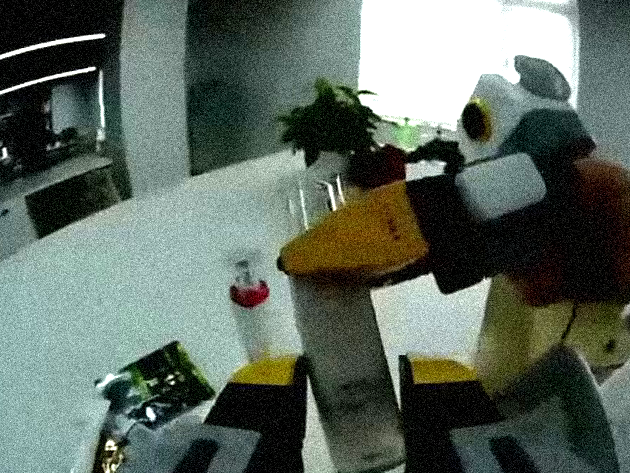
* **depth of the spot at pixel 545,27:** 1.2 m.
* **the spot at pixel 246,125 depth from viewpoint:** 2.9 m.
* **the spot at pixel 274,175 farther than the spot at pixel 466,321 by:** 0.8 m.
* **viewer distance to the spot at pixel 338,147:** 1.0 m.
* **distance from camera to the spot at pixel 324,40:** 2.2 m.
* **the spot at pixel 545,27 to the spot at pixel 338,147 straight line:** 1.9 m.
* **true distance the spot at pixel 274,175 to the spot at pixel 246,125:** 2.0 m.
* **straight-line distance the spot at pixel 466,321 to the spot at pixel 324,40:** 2.5 m.
